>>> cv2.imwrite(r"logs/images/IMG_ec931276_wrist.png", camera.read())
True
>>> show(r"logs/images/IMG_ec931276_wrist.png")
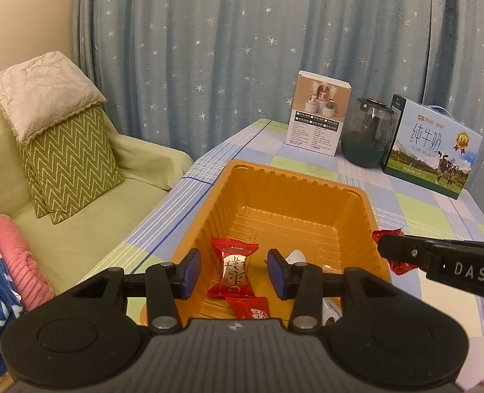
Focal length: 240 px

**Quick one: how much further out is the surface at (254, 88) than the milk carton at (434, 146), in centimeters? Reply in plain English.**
32.1 cm farther.

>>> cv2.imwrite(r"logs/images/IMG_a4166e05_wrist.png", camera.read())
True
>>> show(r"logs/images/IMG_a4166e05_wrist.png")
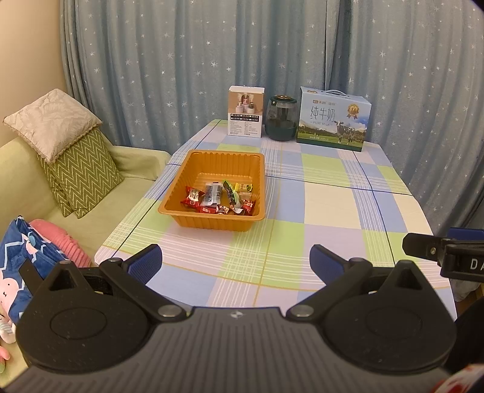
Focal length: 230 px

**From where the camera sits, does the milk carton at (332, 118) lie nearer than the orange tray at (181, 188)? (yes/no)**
No

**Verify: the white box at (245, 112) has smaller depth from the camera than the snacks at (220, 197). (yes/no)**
No

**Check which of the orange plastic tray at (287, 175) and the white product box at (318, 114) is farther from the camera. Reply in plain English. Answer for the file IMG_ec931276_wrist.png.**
It would be the white product box.

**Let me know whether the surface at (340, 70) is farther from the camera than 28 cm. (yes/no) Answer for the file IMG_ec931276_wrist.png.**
Yes

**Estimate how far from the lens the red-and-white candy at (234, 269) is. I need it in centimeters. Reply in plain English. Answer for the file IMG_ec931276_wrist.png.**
About 23.3 cm from the camera.

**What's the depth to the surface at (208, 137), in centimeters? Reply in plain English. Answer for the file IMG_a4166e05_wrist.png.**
Its depth is about 85.0 cm.

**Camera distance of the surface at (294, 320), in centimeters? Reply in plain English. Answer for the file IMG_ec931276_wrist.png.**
Roughly 6.1 cm from the viewpoint.

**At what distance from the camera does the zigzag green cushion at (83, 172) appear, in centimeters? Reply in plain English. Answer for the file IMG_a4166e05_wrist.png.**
It's about 94.8 cm away.

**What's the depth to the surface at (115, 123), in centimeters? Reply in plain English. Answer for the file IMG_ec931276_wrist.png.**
Close to 105.5 cm.

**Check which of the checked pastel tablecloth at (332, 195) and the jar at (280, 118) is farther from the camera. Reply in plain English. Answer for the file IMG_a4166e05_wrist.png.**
It would be the jar.

